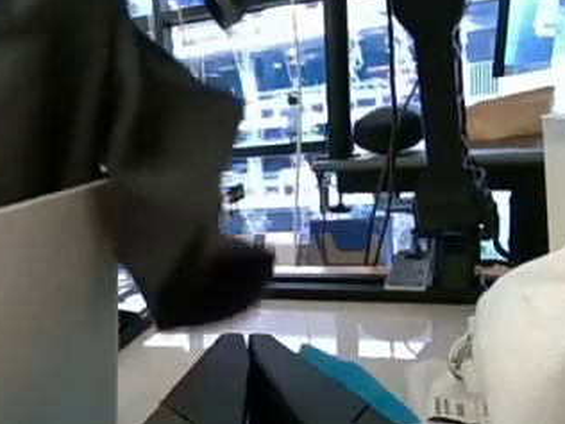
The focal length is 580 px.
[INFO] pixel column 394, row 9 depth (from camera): 62.9 cm.
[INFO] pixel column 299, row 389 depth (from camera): 7.8 cm.
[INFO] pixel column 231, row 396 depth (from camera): 7.5 cm.
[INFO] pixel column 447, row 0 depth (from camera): 60.9 cm.
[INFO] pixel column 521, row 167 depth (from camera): 105.5 cm.
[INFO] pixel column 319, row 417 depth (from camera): 7.0 cm.
